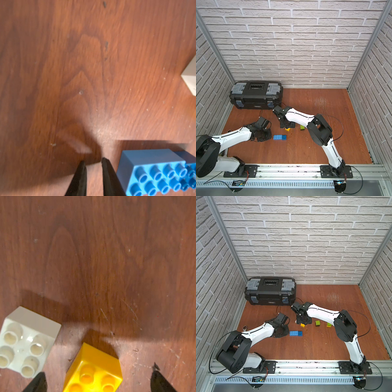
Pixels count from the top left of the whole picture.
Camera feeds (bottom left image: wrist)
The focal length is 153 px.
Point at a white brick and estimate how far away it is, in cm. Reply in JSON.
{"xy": [26, 339], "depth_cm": 9.5}
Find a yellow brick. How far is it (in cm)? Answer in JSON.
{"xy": [94, 379], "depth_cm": 10.4}
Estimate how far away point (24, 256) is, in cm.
9.8
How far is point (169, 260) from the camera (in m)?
0.10
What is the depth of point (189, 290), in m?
0.11
